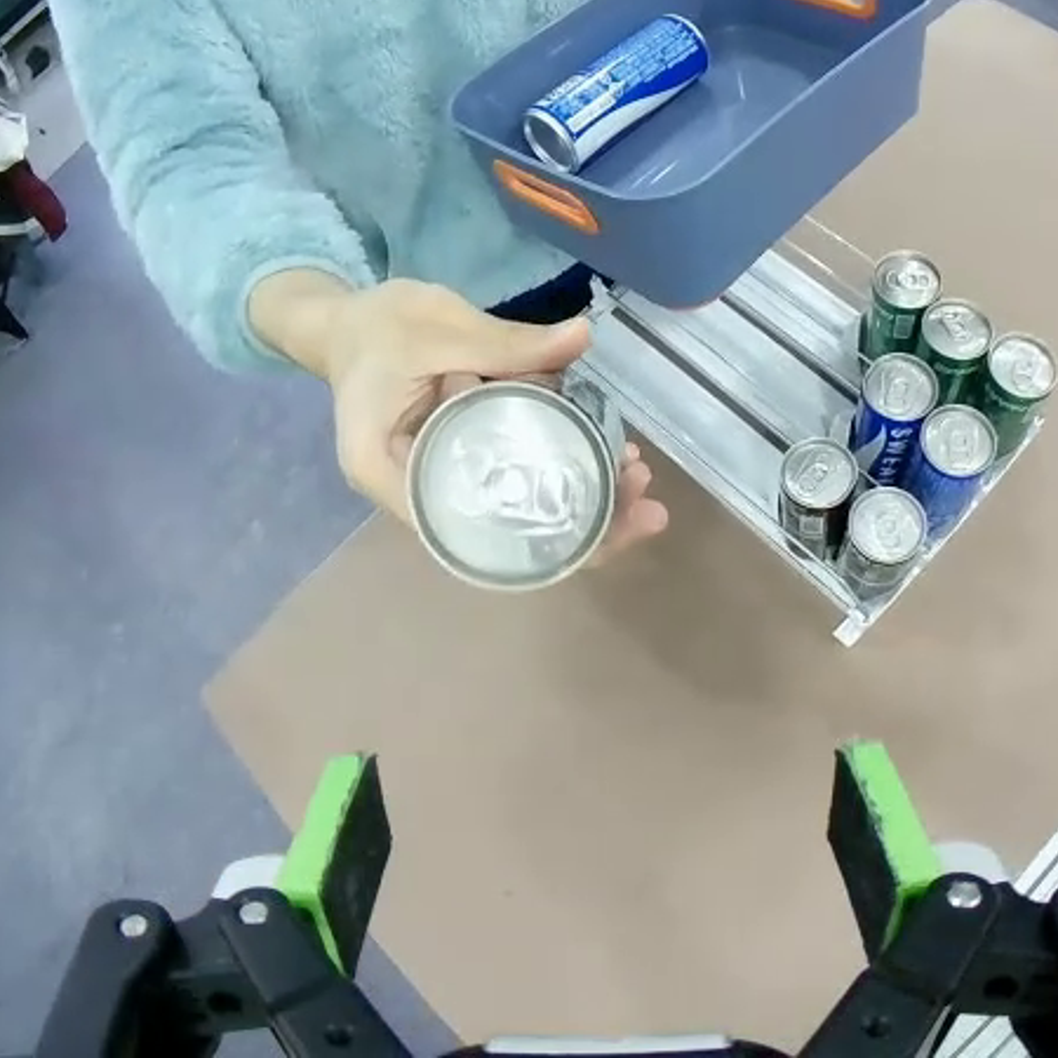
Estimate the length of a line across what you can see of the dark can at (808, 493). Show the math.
Real size ≈ 4.5 cm
Endpoints: (781, 485), (846, 504)
Apparent size = √((846 − 781)² + (504 − 485)²) = 68 px
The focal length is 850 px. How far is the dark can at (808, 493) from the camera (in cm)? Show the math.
Depth = focal length × real size ÷ apparent size = 850 × 4.5 ÷ 68 = 56.2 cm
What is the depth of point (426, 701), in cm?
66.5
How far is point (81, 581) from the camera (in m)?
1.806
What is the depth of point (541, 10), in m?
0.573
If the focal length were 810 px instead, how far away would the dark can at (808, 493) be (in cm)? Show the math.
Depth = focal length × real size ÷ apparent size = 810 × 4.5 ÷ 68 = 53.6 cm
